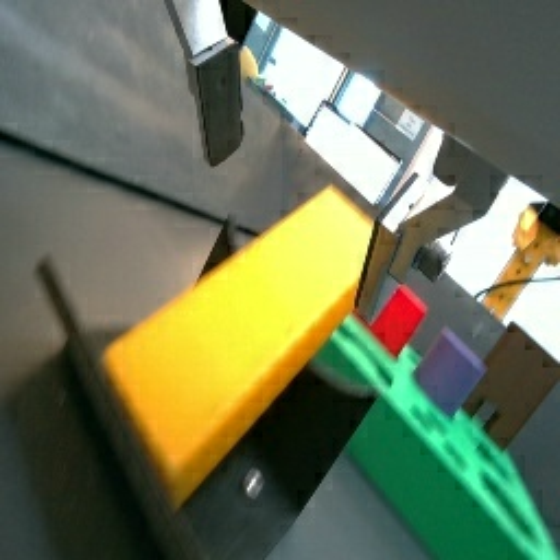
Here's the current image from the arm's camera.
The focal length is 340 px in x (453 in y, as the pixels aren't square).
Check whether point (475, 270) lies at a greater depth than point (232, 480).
yes
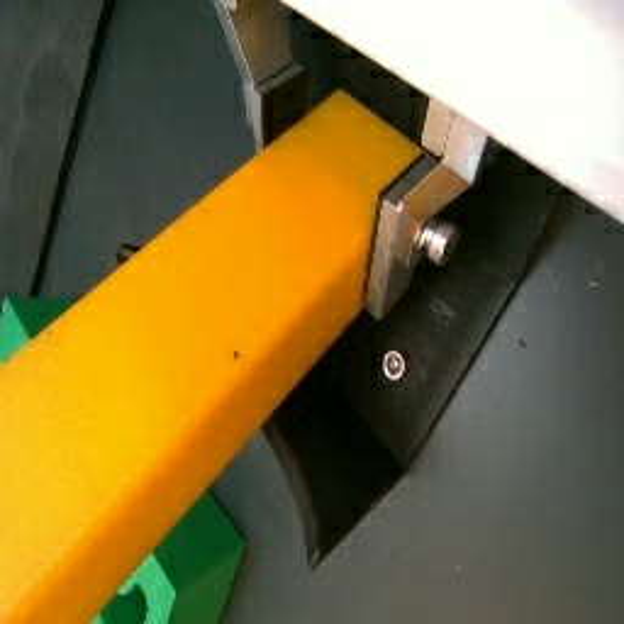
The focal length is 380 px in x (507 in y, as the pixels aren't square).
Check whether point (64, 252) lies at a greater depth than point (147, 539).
yes
